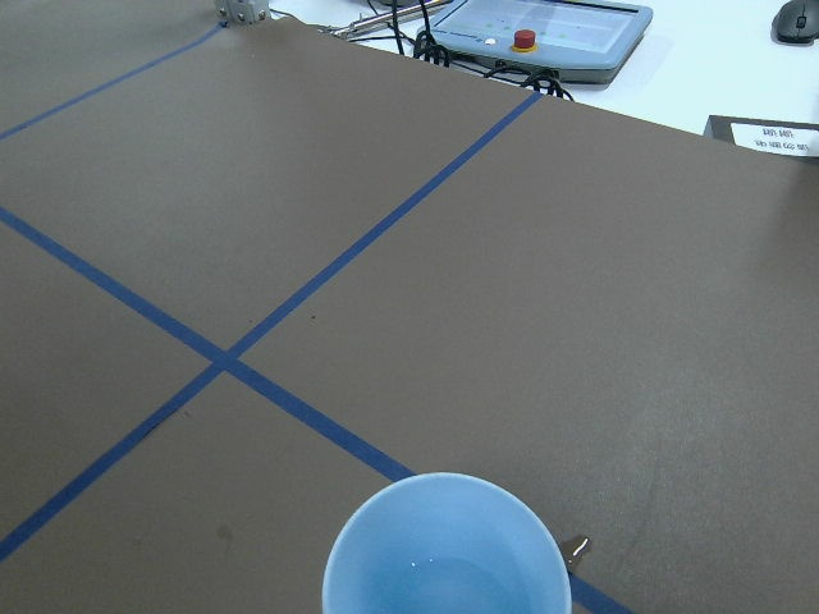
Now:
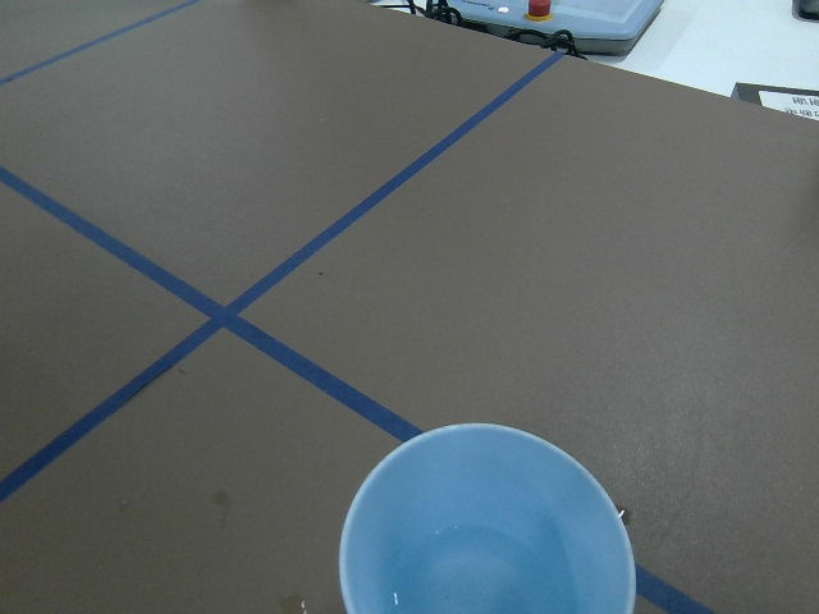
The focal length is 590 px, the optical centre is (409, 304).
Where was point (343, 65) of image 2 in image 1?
[335, 109]
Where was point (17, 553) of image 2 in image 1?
[42, 586]
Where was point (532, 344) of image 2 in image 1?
[507, 383]
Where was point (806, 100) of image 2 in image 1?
[776, 131]
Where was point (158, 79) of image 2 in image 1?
[160, 126]
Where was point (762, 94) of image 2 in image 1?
[733, 126]
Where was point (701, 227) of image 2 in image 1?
[667, 265]
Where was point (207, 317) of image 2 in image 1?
[209, 362]
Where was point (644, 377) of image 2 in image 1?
[608, 413]
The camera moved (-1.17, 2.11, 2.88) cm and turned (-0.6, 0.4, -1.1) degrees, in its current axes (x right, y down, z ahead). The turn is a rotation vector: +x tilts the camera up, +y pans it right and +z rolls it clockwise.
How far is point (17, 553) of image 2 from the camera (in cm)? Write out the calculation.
Same point in image 1: (42, 586)
Lens distortion: small
Corrected for the turn = (42, 586) rotated by (0.6, -0.4, 1.1) degrees = (33, 573)
Parallax in y = 573 - 553 = 20 px
Pixels from centre = 573 - 304 = 269 px
Depth = (focal length * move down - pixels from centre * move ahead) / parallax = (590 * 2.11 - 269 * 2.88) / 20 = (1244.9 - 774.72) / 20 = 470.18 / 20 = 23.5 cm
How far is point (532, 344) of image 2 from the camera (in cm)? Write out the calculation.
Same point in image 1: (507, 383)
Lens distortion: small
Corrected for the turn = (507, 383) rotated by (0.6, -0.4, 1.1) degrees = (501, 378)
Parallax in y = 378 - 344 = 34 px
Pixels from centre = 378 - 304 = 74 px
Depth = (focal length * move down - pixels from centre * move ahead) / parallax = (590 * 2.11 - 74 * 2.88) / 34 = (1244.9 - 213.12) / 34 = 1031.78 / 34 = 30.3 cm
